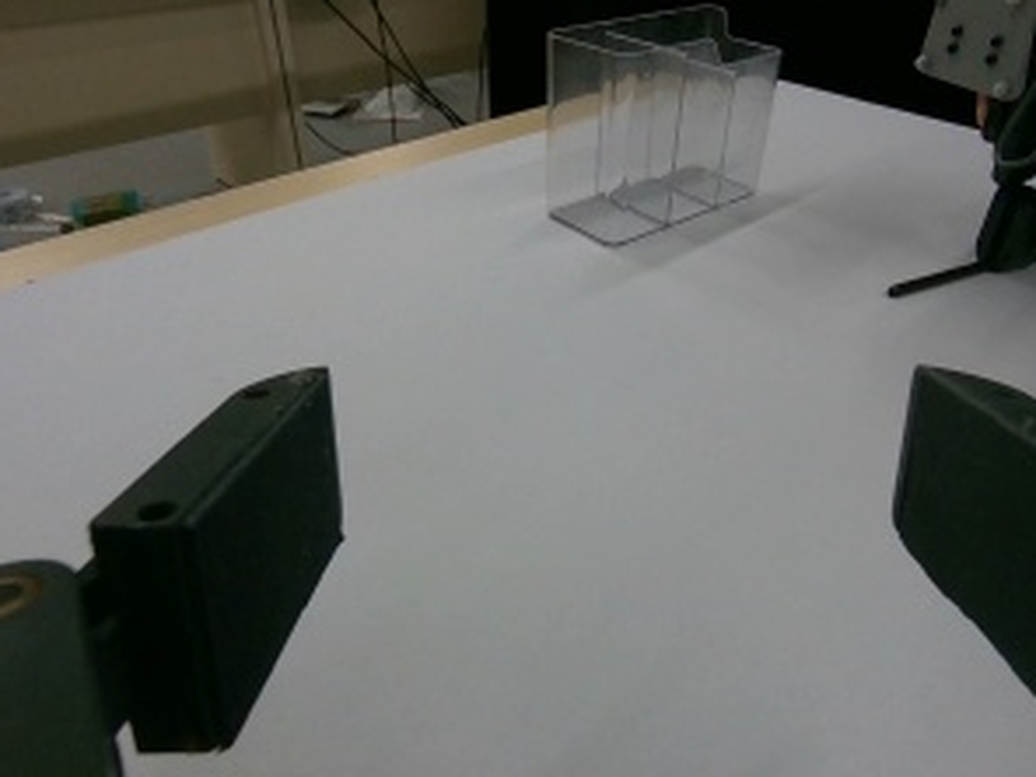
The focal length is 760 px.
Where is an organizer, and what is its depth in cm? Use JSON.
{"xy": [659, 85], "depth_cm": 37.3}
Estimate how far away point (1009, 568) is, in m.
0.081
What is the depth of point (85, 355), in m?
0.323
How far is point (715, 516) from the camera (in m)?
0.253
